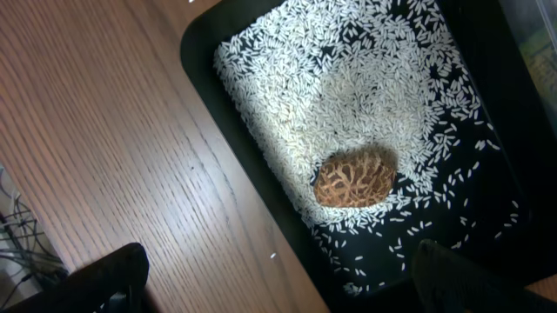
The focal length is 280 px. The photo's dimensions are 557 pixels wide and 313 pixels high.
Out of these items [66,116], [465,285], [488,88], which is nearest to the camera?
[465,285]

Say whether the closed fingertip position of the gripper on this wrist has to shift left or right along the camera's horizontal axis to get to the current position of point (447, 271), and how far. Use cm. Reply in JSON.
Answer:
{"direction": "right", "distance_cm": 4.7}

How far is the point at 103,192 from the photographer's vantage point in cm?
25.3

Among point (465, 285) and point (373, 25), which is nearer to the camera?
point (465, 285)

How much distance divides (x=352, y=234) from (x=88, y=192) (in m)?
0.238

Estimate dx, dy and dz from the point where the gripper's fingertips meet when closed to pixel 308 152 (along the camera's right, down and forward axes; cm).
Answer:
(2.4, -3.7, 13.3)

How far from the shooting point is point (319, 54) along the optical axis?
0.214 m

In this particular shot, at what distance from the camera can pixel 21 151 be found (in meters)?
0.250

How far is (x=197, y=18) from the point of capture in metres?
0.210

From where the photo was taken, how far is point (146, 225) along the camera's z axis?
0.256m

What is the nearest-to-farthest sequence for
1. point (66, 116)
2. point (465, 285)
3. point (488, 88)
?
point (465, 285) < point (488, 88) < point (66, 116)

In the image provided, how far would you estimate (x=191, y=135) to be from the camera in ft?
0.773

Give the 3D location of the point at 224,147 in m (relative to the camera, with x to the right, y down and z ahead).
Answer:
(-0.047, -0.008, 0.236)

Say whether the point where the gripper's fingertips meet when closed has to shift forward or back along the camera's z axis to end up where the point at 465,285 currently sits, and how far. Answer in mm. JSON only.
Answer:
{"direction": "back", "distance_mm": 25}

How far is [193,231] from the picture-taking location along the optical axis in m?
0.253

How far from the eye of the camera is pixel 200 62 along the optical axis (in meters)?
0.218

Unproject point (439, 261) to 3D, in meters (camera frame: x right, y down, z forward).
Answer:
(0.046, 0.030, 0.081)

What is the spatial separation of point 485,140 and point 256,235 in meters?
0.201

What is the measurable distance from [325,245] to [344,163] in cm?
7.9

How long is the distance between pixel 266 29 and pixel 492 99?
0.176 metres

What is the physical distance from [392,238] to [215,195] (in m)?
0.156

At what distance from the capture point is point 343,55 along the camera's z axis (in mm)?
213

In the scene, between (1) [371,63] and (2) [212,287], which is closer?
(1) [371,63]

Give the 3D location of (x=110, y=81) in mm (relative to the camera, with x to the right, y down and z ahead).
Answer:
(-140, -63, 232)

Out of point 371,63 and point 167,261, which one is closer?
point 371,63

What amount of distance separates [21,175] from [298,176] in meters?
0.252

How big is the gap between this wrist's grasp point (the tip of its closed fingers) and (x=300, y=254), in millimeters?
148
